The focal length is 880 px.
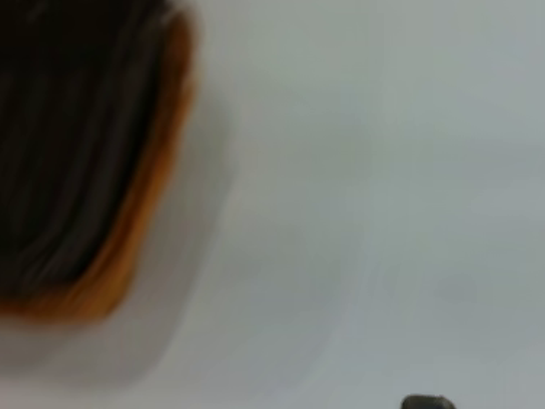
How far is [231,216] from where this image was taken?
1.728 feet

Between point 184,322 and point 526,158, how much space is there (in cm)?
22.5

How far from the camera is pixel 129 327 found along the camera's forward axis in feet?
1.645

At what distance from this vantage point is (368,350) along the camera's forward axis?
480 millimetres

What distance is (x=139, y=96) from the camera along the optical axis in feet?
1.418

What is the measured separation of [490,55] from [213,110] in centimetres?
18.1

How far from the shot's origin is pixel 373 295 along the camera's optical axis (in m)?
0.494

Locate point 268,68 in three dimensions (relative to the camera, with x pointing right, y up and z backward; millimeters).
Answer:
(-2, 88, -573)

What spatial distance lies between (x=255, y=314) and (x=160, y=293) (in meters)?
0.057

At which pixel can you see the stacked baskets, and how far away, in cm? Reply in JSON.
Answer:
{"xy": [7, 93], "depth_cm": 53.7}

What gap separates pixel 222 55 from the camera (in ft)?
1.908

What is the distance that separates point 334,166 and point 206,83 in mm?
103

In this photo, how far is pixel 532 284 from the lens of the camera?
19.17 inches

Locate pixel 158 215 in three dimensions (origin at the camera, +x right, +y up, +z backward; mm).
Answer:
(-68, -7, -532)

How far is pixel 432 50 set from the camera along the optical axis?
0.567 metres
